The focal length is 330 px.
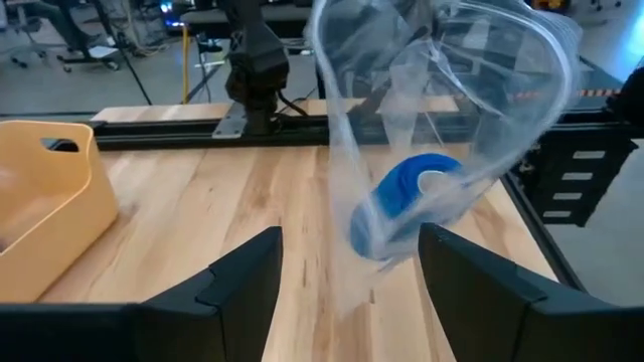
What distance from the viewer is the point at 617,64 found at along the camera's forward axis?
110.29 inches

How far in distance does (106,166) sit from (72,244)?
0.721 feet

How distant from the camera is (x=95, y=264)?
1.246ft

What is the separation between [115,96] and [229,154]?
3.070m

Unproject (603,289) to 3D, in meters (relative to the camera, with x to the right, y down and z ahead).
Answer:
(1.051, 0.396, 1.216)

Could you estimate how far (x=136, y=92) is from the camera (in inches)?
118.81

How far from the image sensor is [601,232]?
1432 millimetres

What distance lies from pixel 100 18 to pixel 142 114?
3.839m

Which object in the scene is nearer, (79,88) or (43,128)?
(43,128)

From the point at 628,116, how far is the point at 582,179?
0.115 m

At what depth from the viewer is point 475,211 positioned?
412mm

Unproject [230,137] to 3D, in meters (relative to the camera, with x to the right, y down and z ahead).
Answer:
(-0.159, -0.080, 0.554)

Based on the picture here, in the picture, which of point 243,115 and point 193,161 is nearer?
point 193,161

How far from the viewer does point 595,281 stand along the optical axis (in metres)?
1.245

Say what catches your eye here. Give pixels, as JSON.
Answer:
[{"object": "blue bandage roll", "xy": [409, 196]}]

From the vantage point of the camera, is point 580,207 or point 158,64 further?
point 158,64

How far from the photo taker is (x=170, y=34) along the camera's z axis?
13.061 feet

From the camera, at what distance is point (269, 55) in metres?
0.476
